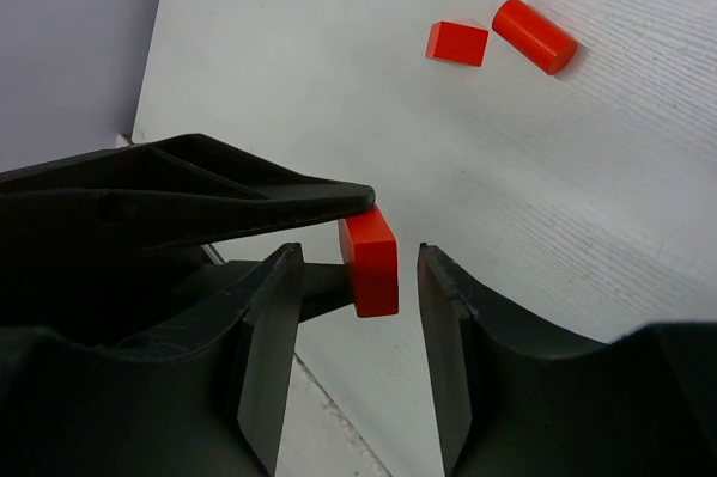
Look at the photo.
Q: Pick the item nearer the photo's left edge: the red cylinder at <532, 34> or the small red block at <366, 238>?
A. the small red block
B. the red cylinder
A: A. the small red block
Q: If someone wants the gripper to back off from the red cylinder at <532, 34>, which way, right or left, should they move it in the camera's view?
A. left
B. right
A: A. left
